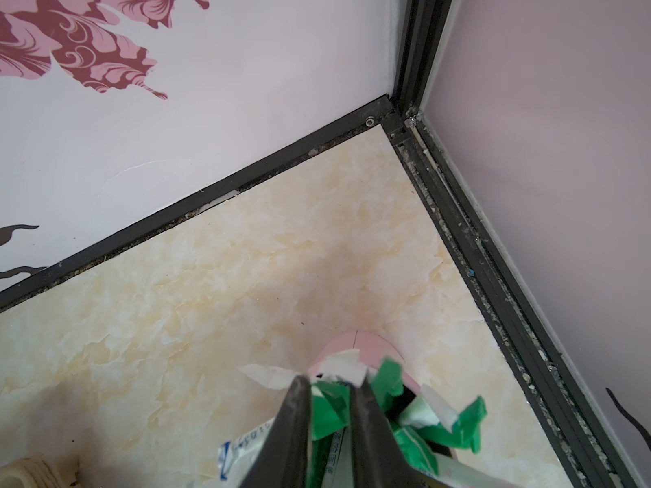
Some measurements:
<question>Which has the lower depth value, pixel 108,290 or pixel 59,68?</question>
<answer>Pixel 59,68 is closest.</answer>
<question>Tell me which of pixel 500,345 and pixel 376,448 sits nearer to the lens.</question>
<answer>It's pixel 376,448.</answer>
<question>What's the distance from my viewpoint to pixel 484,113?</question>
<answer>Somewhere near 11 inches.</answer>
